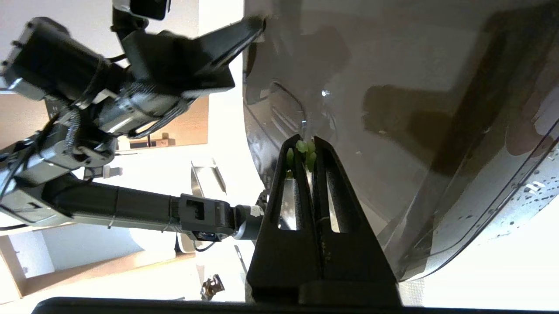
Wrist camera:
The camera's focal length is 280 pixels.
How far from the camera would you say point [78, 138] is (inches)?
Close to 12.5 inches.
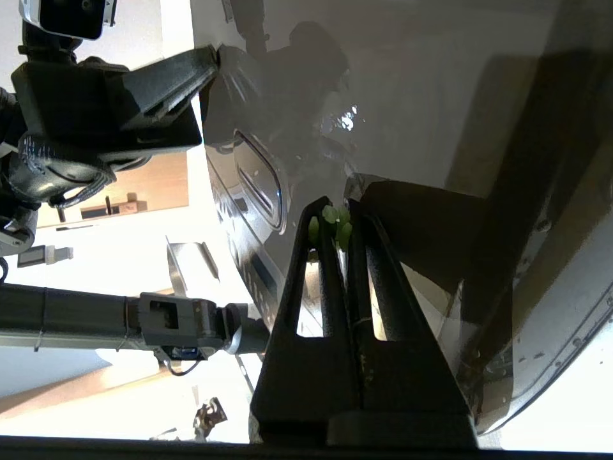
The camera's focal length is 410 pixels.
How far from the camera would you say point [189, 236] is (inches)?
Close to 46.6 inches.
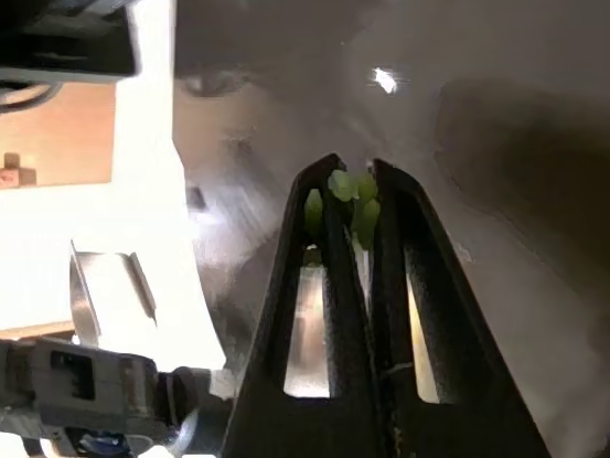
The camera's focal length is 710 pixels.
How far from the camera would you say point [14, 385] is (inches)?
Close to 22.6 inches.
